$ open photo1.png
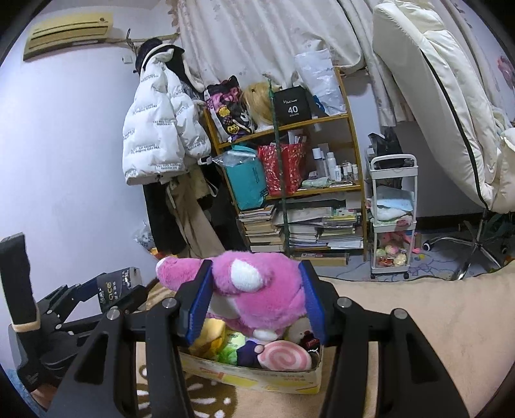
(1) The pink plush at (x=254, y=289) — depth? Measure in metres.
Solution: The pink plush at (x=254, y=289) appears at a camera distance of 0.104 meters.
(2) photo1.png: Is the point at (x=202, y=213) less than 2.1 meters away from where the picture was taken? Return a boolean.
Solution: True
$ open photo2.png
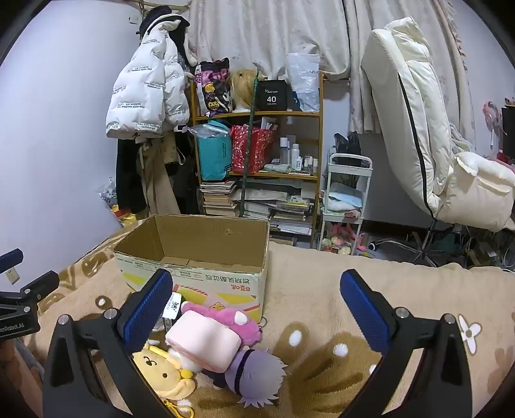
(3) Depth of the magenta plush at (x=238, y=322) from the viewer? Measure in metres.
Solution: The depth of the magenta plush at (x=238, y=322) is 0.234 meters.
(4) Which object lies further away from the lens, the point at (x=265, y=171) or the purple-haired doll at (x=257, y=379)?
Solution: Out of the point at (x=265, y=171) and the purple-haired doll at (x=257, y=379), the one further from the camera is the point at (x=265, y=171).
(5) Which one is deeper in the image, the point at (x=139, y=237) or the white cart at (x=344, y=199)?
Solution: Ranking the white cart at (x=344, y=199) and the point at (x=139, y=237) by depth, the farther comes out as the white cart at (x=344, y=199).
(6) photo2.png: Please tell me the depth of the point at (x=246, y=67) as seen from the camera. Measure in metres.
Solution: From the lens, the point at (x=246, y=67) is about 0.969 meters away.
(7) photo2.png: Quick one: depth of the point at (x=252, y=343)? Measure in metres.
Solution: The camera is separated from the point at (x=252, y=343) by 0.227 meters.
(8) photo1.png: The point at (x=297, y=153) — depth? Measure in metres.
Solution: In camera coordinates, the point at (x=297, y=153) has a depth of 0.900 meters.
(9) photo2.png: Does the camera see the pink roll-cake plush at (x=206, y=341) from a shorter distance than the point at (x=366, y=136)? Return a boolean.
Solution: True
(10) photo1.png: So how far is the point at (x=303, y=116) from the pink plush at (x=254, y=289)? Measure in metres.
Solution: The real-world distance between the point at (x=303, y=116) and the pink plush at (x=254, y=289) is approximately 0.871 meters.
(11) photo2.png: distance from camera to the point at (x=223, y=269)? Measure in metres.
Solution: The estimated depth of the point at (x=223, y=269) from the camera is 0.396 meters.
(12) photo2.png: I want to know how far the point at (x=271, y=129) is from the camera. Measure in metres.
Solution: The distance from the camera to the point at (x=271, y=129) is 0.979 meters.
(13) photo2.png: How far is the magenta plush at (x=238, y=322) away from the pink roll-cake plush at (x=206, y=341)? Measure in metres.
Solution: Taking depth into account, the magenta plush at (x=238, y=322) and the pink roll-cake plush at (x=206, y=341) are 0.060 meters apart.
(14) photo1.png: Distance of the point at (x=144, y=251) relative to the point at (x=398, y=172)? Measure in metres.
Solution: The point at (x=144, y=251) lies at a distance from the point at (x=398, y=172) of about 1.462 meters.
